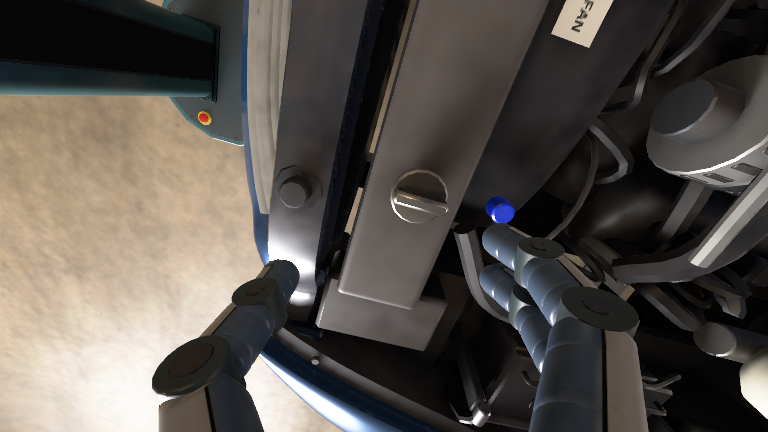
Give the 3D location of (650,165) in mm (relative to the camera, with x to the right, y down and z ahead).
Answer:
(384, -73, 393)

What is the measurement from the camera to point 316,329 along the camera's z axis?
0.418 metres

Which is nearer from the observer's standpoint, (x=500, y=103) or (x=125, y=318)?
(x=500, y=103)

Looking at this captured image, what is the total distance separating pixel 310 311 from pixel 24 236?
218.0 centimetres

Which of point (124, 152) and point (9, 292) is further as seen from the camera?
point (9, 292)

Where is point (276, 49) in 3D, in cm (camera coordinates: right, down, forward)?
(-22.4, -34.7, 56.8)

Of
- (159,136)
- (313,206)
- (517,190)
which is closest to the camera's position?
(313,206)

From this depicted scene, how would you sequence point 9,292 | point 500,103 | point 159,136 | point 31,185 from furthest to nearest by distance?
point 9,292, point 31,185, point 159,136, point 500,103

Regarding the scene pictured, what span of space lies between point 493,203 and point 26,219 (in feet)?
7.749

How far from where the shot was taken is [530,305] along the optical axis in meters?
0.093

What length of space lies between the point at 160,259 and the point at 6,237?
83.2 centimetres

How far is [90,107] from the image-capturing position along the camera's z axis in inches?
48.83

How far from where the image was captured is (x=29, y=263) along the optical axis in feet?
5.193

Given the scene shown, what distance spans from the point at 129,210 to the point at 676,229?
203.9 centimetres

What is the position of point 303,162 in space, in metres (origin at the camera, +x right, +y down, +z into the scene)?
(-0.074, -0.049, 0.251)

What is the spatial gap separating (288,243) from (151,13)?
0.794 meters

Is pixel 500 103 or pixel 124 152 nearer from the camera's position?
pixel 500 103

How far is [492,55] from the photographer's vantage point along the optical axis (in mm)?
222

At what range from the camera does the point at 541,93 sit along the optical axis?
10.15 inches

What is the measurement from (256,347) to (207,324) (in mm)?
2103

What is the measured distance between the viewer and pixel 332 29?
0.210m

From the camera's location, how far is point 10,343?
1.843 m

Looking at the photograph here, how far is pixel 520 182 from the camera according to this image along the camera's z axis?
330 millimetres
